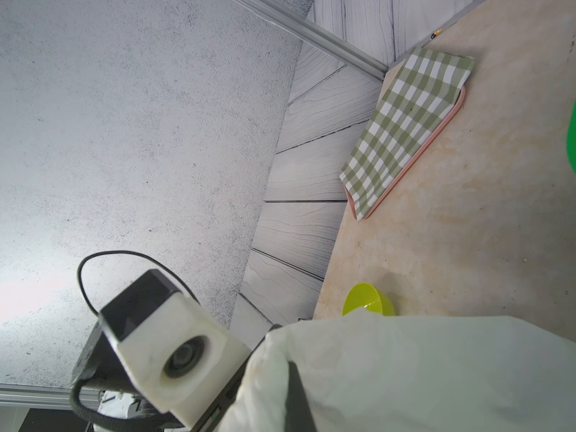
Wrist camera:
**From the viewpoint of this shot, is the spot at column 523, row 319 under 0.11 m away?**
no

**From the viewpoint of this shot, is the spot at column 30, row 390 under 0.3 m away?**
no

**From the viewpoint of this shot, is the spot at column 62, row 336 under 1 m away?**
yes

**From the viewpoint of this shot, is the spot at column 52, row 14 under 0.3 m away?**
no

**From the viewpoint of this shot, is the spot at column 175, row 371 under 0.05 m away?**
no

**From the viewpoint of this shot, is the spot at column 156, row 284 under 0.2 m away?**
yes

